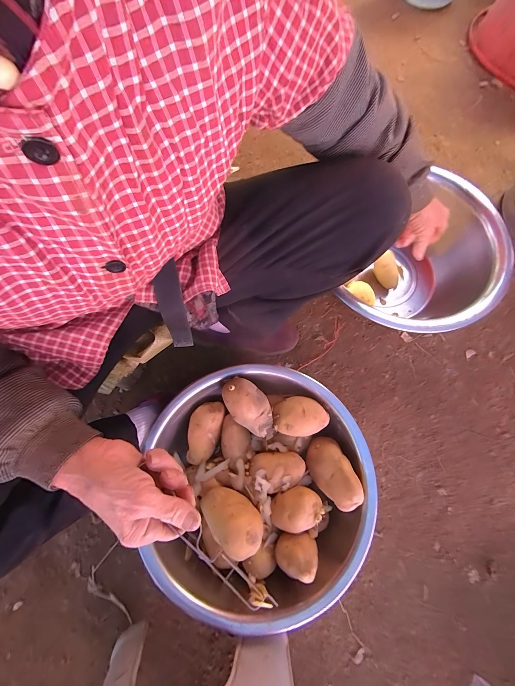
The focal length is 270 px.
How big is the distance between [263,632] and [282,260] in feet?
1.716

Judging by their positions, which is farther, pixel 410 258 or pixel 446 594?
pixel 410 258

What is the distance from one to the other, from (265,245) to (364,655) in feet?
2.354

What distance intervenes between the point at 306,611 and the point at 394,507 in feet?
0.868

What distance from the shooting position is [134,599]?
0.502 metres

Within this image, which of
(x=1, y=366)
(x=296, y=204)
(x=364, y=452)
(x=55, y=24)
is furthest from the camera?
(x=364, y=452)

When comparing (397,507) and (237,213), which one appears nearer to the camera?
(237,213)

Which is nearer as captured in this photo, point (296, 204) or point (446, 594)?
point (296, 204)

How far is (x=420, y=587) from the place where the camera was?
20.32 inches

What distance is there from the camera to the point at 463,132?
0.924 metres

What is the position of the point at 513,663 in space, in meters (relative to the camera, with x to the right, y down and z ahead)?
(0.465, 0.583, 0.496)

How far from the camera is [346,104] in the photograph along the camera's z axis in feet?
1.004

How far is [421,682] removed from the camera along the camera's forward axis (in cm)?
47.9

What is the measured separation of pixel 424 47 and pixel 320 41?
1.436 meters

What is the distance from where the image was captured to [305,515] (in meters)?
0.431

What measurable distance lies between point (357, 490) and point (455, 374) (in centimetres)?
41.2

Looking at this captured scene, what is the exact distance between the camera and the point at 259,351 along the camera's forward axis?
24.43 inches

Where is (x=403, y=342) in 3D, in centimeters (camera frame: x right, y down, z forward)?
(36.1, -0.1, 67.2)

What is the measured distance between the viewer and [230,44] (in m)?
0.176

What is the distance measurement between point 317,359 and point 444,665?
0.593 metres

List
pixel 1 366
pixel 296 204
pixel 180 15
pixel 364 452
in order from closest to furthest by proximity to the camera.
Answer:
pixel 180 15 < pixel 1 366 < pixel 296 204 < pixel 364 452

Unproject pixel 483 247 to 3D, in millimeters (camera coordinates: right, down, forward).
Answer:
(516, -218, 622)

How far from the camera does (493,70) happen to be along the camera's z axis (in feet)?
3.309
